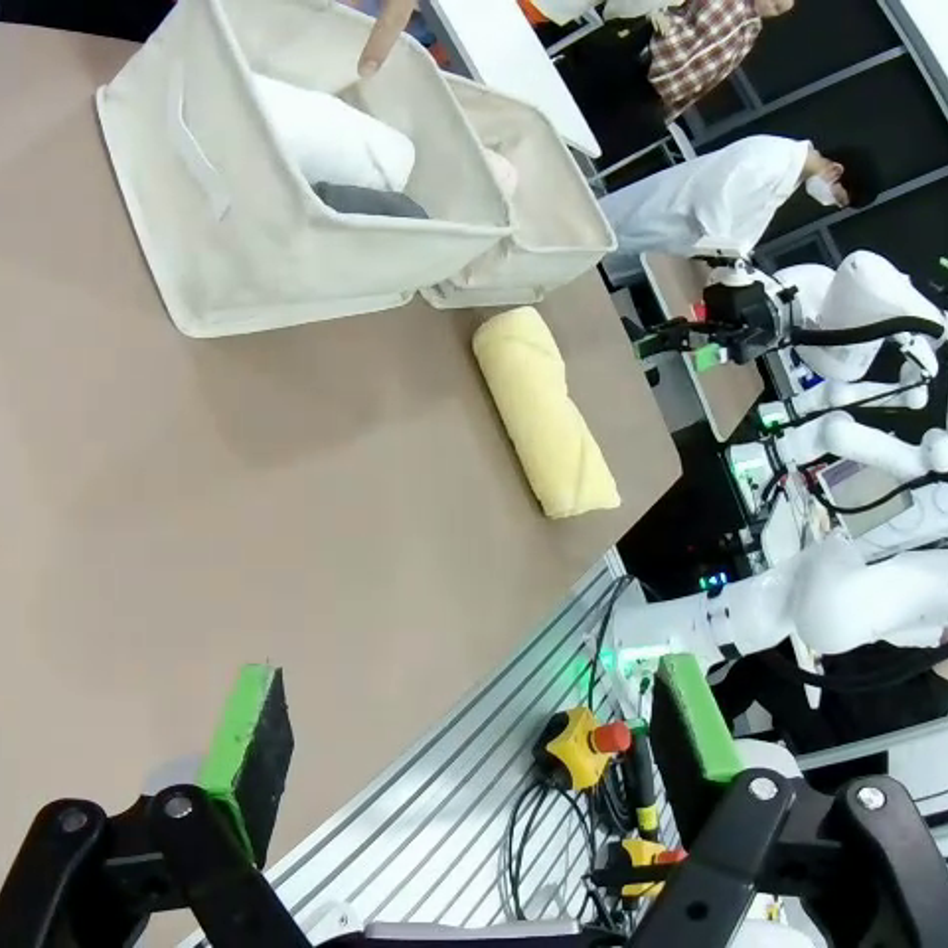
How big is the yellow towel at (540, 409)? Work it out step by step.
Real size ≈ 21.2 cm
Edge pixels: (500, 314), (584, 512)
Apparent size = √((584 − 500)² + (512 − 314)²) = 215 px
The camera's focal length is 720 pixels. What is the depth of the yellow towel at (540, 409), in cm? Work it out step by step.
Distance = focal length × real size / apparent size = 720 × 21.2 / 215 = 71.0 cm
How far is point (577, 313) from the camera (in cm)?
101.2
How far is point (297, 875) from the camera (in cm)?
52.5
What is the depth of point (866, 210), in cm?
320.9
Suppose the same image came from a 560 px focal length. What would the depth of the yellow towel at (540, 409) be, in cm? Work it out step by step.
Distance = focal length × real size / apparent size = 560 × 21.2 / 215 = 55.2 cm
